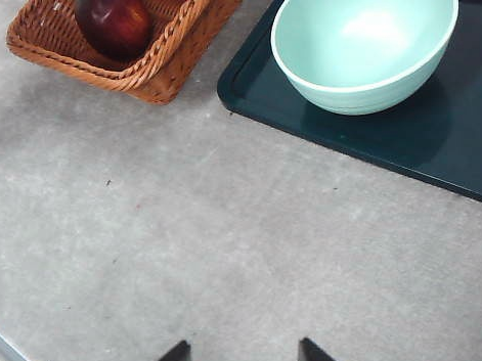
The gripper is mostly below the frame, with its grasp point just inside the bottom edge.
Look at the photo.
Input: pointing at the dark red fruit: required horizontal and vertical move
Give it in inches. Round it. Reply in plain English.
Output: Shift it 4 in to the left and 4 in up.
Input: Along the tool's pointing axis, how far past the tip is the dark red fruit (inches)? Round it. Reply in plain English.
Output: About 14 in along the axis.
